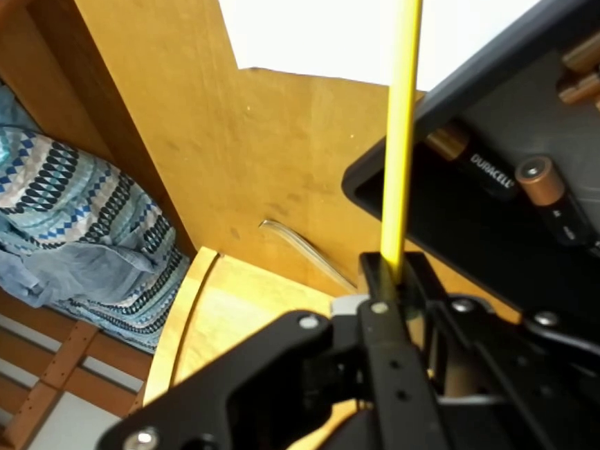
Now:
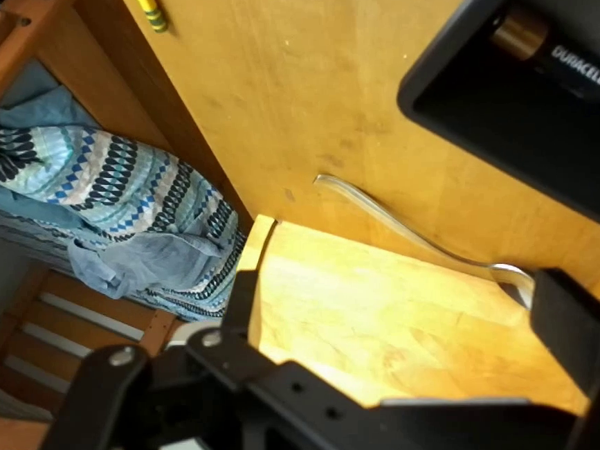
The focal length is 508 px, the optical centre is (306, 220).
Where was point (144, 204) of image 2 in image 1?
[79, 213]
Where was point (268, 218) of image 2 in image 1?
[211, 251]
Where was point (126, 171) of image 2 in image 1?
[64, 178]
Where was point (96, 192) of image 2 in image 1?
[29, 197]
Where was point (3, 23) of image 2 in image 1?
out of view
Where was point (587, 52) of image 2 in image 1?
[498, 160]
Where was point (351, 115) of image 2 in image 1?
[300, 174]
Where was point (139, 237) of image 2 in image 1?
[69, 246]
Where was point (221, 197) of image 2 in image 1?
[160, 212]
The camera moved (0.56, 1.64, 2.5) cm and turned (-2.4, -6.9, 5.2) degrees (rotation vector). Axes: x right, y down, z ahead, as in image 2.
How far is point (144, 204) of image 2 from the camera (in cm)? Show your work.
In image 1: (79, 213)
Lens distortion: small
With the camera's turn undone = (79, 213) rotated by (2.4, 6.9, -5.2) degrees = (148, 209)
Parallax in y = 209 - 204 = 5 px, too small to triangulate
Depth ≈ 149.8 cm
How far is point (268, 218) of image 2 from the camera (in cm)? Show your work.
In image 1: (211, 251)
Lens distortion: small
With the camera's turn undone = (211, 251) rotated by (2.4, 6.9, -5.2) degrees = (275, 235)
Parallax in y = 235 - 218 = 17 px
Pixels from centre = 235 - 220 = 15 px
Depth = (focal length × move down - pixels from centre × move ahead) / parallax = (508 × 1.64 - 15 × 2.5) / 17 = (833.12 - 37.5) / 17 = 795.62 / 17 = 46.8 cm
